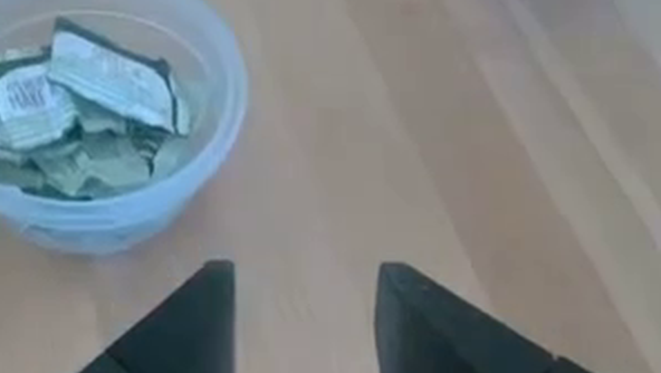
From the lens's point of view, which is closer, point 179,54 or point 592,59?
point 179,54

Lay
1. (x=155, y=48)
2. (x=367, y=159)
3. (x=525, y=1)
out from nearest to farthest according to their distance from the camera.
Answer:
(x=155, y=48) → (x=367, y=159) → (x=525, y=1)

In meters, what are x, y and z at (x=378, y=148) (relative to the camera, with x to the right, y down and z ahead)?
(0.019, -0.016, 0.304)

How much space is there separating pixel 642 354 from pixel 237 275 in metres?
0.149

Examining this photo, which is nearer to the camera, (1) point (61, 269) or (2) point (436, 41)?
(1) point (61, 269)

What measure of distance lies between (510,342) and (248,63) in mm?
252

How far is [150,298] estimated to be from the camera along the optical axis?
0.801 feet

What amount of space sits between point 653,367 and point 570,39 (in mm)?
166

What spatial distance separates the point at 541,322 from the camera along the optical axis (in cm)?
27.4

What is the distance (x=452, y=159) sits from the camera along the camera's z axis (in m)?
0.309

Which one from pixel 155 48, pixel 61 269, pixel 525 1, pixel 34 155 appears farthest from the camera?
pixel 525 1

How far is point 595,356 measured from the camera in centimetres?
27.1

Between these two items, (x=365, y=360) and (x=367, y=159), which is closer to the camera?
(x=365, y=360)

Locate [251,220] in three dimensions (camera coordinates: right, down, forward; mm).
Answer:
(-30, 12, 271)

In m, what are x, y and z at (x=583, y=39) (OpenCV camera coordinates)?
(0.122, -0.072, 0.371)

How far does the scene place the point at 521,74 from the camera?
34.7 cm

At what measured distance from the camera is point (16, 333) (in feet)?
0.742

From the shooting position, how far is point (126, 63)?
24.6 cm

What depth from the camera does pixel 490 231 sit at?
11.53 inches

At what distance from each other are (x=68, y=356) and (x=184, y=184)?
0.230 feet

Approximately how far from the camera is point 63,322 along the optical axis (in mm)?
232

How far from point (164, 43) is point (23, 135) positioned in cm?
6.8

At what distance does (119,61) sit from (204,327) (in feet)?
0.606
